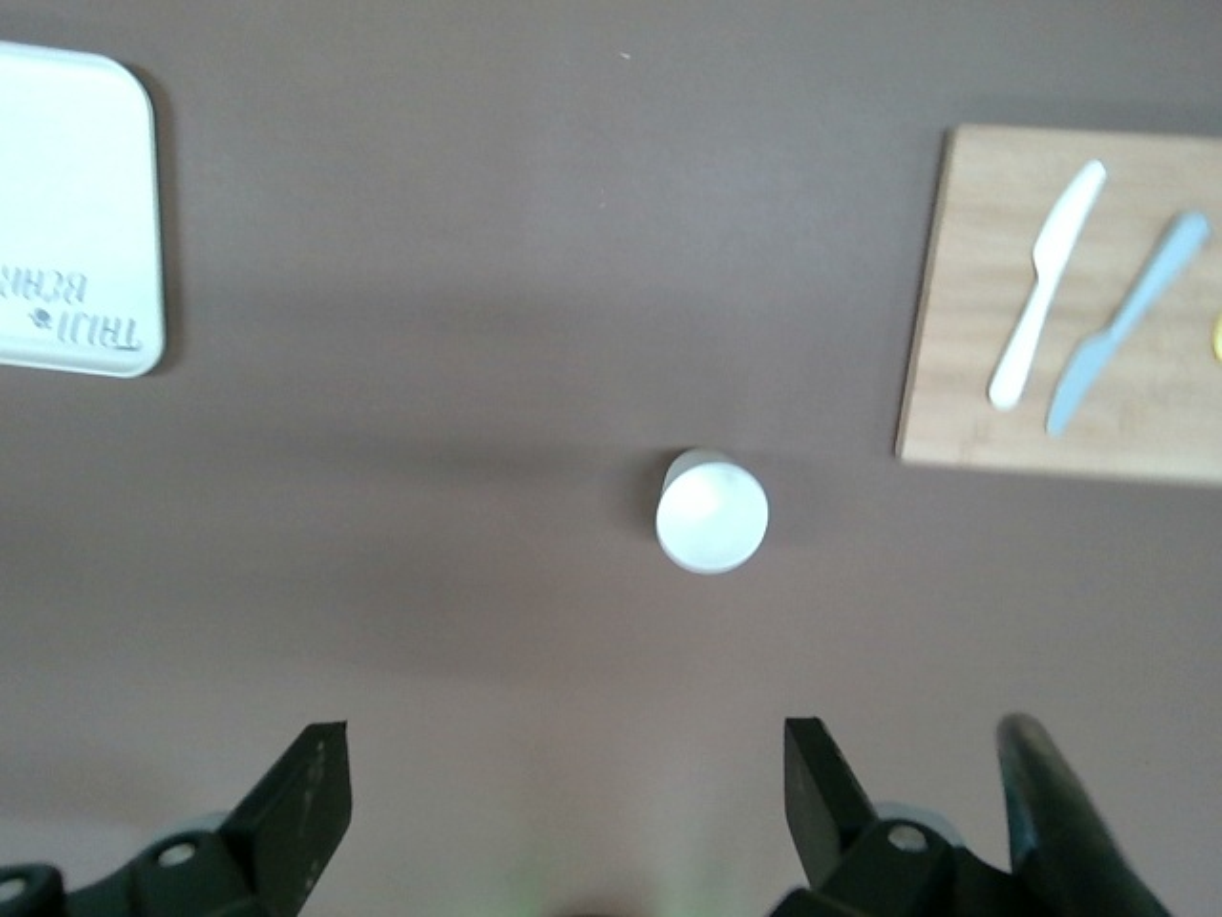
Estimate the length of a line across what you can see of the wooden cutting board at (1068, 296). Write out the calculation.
Real size ≈ 24.3 cm
Opposite edges: (1059, 472), (1077, 133)
Size in the image = √((1077 − 1059)² + (472 − 133)²) = 339 px
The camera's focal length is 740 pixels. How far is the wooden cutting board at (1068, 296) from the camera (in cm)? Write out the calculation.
Depth = focal length × real size ÷ size in the image = 740 × 24.3 ÷ 339 = 53.0 cm
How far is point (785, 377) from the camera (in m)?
0.56
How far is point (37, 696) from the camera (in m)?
0.64
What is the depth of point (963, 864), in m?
0.10
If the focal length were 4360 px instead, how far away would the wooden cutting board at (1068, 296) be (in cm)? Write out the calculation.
Depth = focal length × real size ÷ size in the image = 4360 × 24.3 ÷ 339 = 312.5 cm
